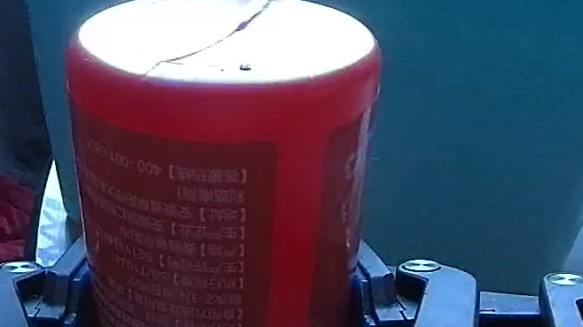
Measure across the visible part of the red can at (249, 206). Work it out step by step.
True size ≈ 4.3 cm
Edges: (81, 206), (361, 206)
Size in the image = 361 - 81 = 280 px
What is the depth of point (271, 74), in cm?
8.7
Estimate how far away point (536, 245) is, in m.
0.281
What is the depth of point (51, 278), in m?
0.108
